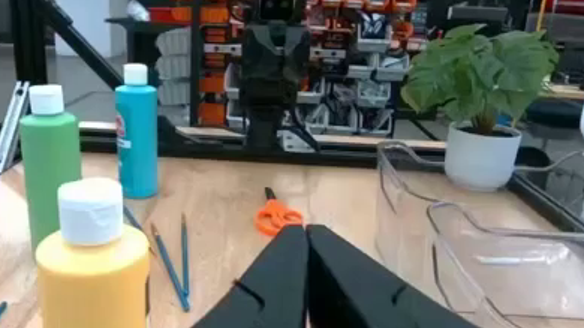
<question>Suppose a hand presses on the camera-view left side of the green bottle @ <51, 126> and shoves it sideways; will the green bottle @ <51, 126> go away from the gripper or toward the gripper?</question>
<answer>toward the gripper</answer>
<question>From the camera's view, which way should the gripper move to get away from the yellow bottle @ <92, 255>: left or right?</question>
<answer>right</answer>
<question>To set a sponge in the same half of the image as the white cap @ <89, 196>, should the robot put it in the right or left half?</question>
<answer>left</answer>
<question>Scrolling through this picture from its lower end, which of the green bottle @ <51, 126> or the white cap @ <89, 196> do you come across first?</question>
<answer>the white cap</answer>
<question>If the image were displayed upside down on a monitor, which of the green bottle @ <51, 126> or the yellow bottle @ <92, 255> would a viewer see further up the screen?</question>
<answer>the yellow bottle</answer>
